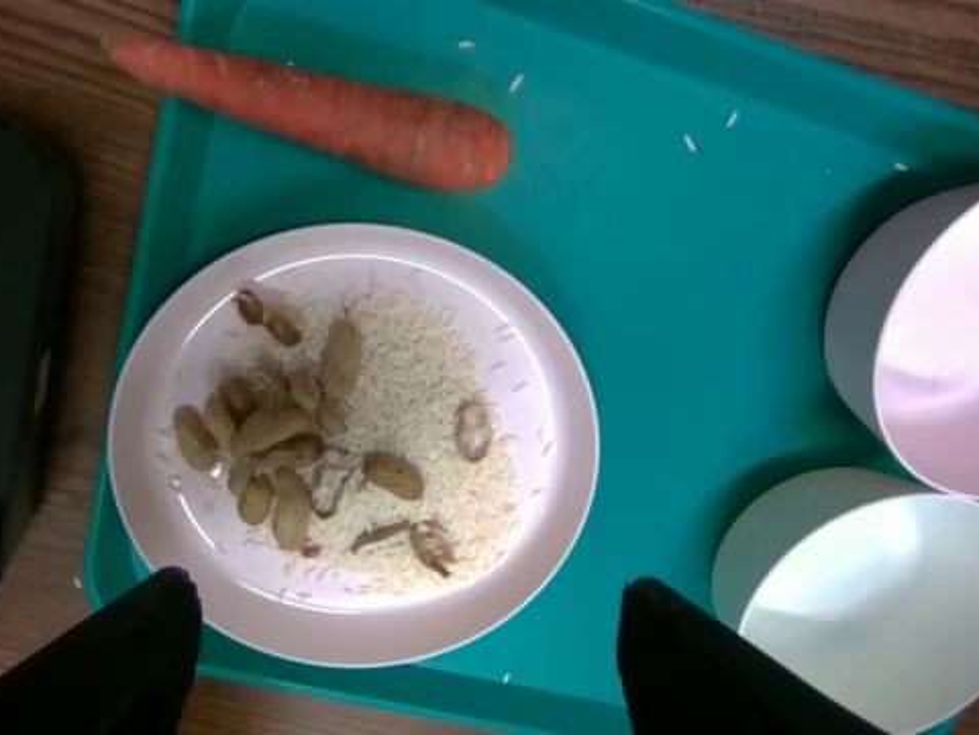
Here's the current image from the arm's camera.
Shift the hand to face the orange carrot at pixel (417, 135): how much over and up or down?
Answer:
right: 0.2 cm and up: 4.6 cm
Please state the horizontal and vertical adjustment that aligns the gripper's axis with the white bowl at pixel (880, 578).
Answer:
right: 21.6 cm and down: 14.7 cm
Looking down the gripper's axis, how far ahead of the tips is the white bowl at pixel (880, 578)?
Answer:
~15.9 cm
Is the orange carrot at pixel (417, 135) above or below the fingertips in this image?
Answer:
above
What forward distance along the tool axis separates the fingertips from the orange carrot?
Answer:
~15.0 cm
